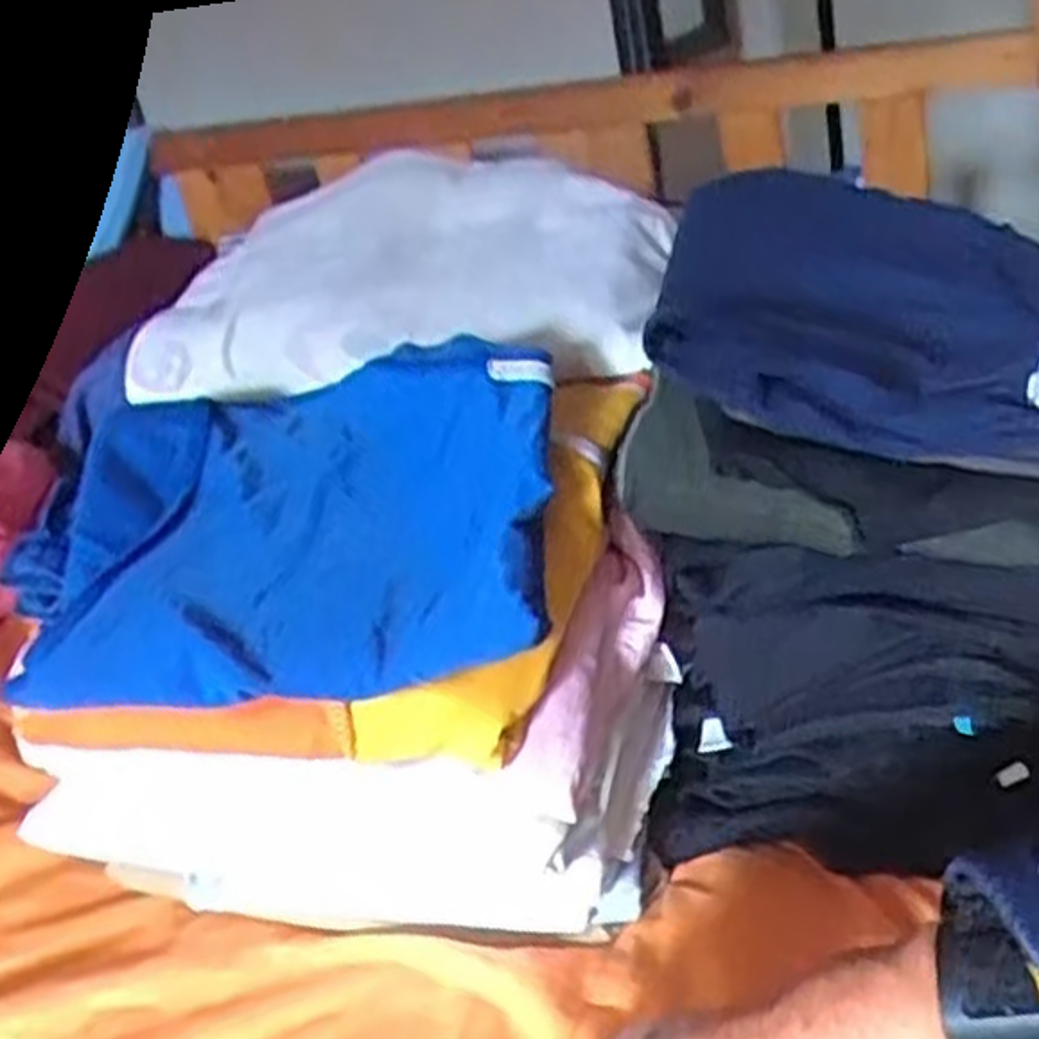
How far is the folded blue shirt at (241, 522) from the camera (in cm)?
49.0
